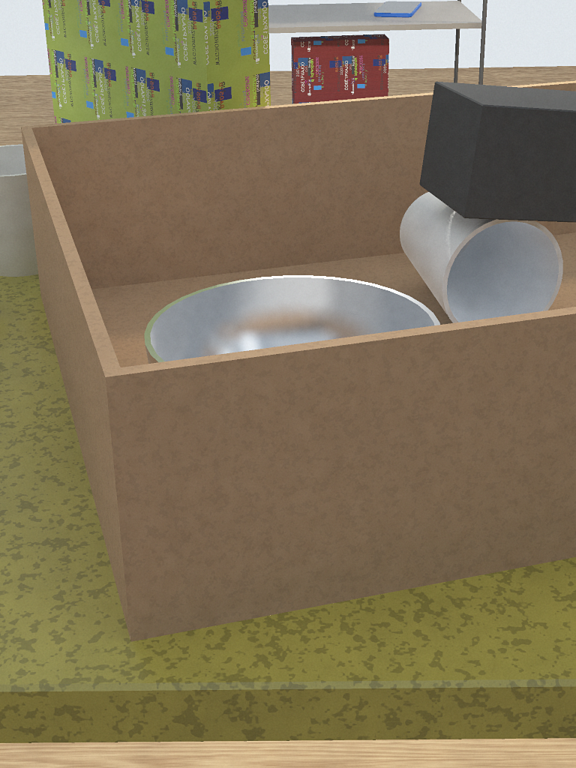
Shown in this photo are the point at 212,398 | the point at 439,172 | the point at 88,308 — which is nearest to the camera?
the point at 212,398

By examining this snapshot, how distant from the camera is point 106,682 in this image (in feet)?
1.494

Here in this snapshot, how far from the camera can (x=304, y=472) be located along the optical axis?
466 mm

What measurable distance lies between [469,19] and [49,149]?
5.557 feet

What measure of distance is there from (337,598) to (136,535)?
3.78 inches

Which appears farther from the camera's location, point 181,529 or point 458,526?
point 458,526

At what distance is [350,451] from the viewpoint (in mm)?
468

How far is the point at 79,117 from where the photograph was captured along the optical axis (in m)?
0.926

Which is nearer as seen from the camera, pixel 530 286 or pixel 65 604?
pixel 65 604

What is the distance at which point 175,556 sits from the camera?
1.529ft

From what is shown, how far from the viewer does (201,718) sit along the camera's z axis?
460mm

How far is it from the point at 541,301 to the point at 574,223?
20.0cm

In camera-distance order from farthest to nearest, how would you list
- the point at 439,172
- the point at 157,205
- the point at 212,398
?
the point at 157,205 → the point at 439,172 → the point at 212,398

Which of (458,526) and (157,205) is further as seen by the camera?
(157,205)

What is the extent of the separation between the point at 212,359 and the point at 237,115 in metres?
0.405

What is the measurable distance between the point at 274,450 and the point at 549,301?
331mm

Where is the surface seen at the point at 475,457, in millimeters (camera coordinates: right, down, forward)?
(78, 30, 486)

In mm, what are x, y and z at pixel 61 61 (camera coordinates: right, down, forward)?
(-179, -254, 921)

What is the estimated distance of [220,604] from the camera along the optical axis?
48.2 centimetres

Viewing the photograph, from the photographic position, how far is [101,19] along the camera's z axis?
33.96 inches

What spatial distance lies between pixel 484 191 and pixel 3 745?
1.058 metres

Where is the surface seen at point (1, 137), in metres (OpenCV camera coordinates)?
(-1.025, -0.883, 4.189)

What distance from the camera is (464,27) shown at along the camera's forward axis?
2260mm
